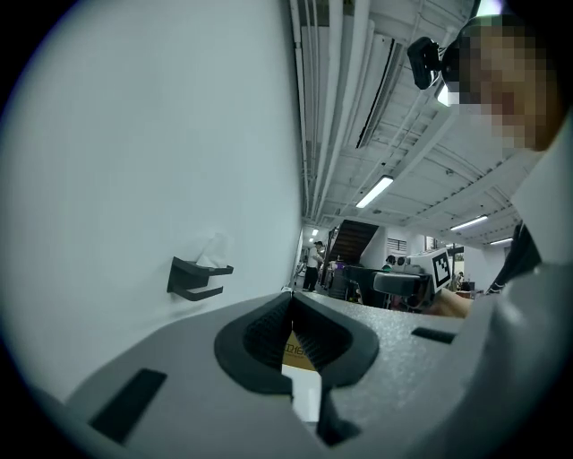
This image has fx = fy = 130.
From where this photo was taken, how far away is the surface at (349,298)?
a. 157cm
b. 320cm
b
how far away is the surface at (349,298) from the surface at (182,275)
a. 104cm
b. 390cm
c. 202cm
b
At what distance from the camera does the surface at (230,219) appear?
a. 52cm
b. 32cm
a
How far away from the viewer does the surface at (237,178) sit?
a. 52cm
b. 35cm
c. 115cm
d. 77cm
a
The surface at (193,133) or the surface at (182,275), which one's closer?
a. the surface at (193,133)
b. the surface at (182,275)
a
